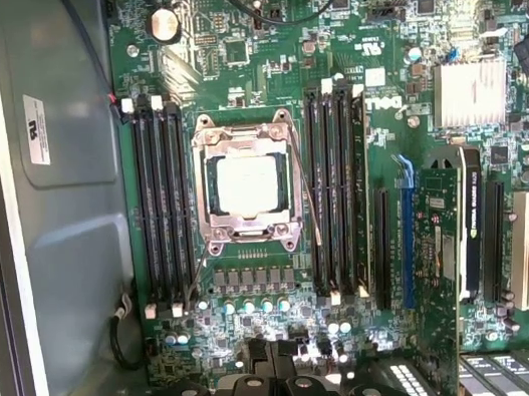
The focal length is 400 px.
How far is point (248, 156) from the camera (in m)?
0.28
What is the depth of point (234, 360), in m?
0.31
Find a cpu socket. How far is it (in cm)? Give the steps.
Pixel: (247, 173)
Opposite edges: (244, 126), (252, 242)
Size in pixels = sqrt((252 - 244)**2 + (242 - 126)**2) = 116 px
Actual size ~ 8.3 cm
Depth = focal length * actual size / size in pixels = 400 * 8.3 / 116 = 28.6 cm
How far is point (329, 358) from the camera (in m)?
0.30
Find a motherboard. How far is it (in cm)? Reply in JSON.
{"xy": [343, 161], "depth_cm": 28.4}
